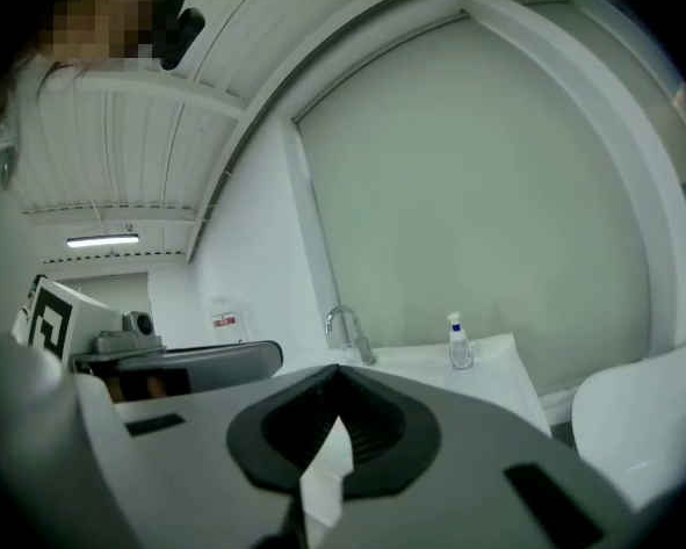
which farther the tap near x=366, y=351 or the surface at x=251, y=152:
The surface at x=251, y=152
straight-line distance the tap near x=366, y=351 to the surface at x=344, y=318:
346 millimeters
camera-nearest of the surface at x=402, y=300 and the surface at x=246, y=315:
The surface at x=402, y=300
